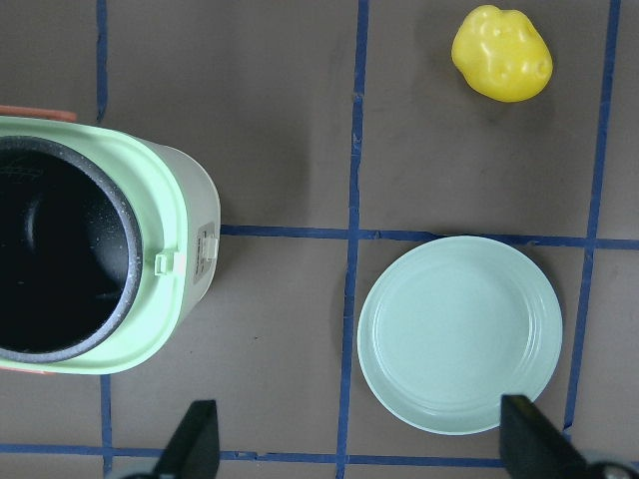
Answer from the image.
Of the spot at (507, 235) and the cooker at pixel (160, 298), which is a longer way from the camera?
The spot at (507, 235).
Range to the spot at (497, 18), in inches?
Around 15.4 inches.
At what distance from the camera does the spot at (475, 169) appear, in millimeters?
Around 453 millimeters.
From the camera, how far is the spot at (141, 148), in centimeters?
Around 28.4 centimeters.
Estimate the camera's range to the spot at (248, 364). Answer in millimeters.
Around 476 millimeters.
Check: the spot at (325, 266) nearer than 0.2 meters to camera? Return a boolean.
False
